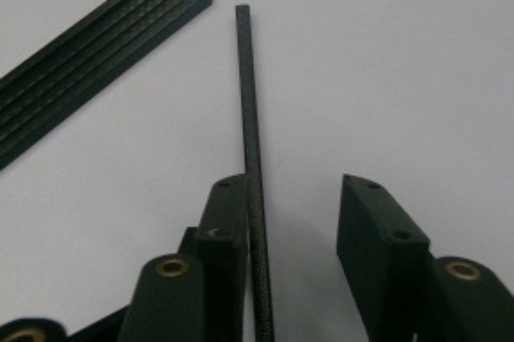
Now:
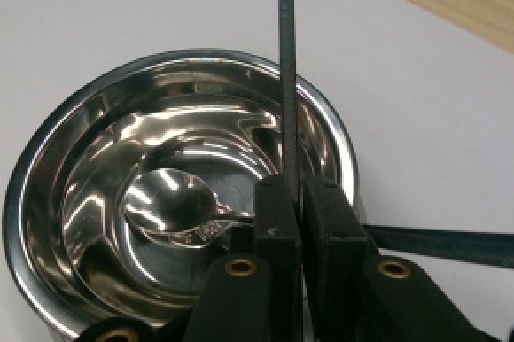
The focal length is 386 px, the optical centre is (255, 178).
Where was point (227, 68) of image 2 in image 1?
out of view
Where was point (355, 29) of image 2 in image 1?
out of view
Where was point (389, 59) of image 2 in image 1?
out of view
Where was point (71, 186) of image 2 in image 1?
out of view
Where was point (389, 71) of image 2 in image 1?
out of view
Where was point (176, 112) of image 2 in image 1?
out of view
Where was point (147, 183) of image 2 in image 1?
out of view
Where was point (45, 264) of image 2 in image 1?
out of view
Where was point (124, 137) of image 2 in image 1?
out of view
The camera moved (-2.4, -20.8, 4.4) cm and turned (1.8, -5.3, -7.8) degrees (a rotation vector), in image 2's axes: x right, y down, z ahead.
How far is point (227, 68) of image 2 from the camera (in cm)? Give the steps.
Same point in image 1: out of view, so can't triangulate
Depth by eye ≈ 18.5 cm
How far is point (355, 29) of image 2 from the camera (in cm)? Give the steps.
Same point in image 1: out of view, so can't triangulate
Depth by eye ≈ 26.7 cm
